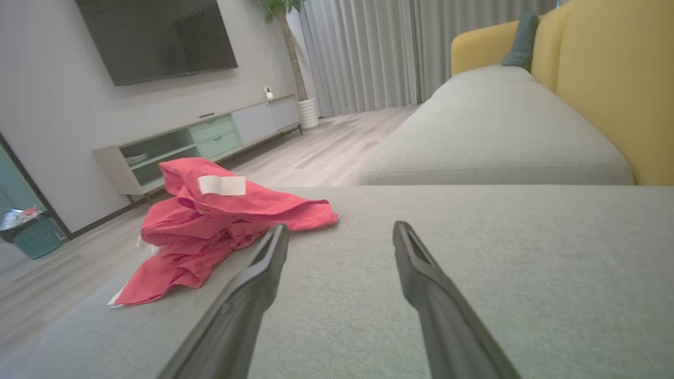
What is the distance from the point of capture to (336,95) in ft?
13.301

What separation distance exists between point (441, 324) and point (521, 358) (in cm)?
14.2

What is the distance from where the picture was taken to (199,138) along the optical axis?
2.185 m

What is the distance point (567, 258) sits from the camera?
8.43 inches

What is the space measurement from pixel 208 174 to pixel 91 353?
0.241 metres

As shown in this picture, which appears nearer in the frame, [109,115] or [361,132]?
[109,115]

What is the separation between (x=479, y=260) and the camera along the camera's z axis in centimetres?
23.7

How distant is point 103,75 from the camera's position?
185.4 cm

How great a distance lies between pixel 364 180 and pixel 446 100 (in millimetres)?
724

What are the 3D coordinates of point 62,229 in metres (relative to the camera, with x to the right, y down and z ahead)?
(-1.907, 0.134, 1.725)

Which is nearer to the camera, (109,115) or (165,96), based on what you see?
(109,115)

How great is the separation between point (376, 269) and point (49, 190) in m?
2.407

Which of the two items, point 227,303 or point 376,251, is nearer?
point 227,303

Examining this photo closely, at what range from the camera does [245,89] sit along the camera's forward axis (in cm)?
301.4

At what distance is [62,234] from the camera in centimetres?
177.7

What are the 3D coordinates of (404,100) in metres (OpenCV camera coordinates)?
(0.940, -1.534, 3.619)

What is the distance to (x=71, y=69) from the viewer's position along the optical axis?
169.2 centimetres

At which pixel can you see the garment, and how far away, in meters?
(221,221), 0.333 meters
